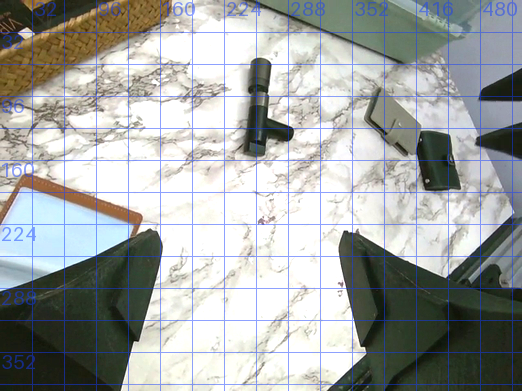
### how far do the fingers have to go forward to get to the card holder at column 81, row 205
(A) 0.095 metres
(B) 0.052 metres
A

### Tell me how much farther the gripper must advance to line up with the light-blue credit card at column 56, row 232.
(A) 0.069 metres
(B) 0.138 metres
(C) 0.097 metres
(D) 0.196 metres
A

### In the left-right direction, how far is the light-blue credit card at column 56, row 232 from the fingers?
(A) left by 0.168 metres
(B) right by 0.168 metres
A

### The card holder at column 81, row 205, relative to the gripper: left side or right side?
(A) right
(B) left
B

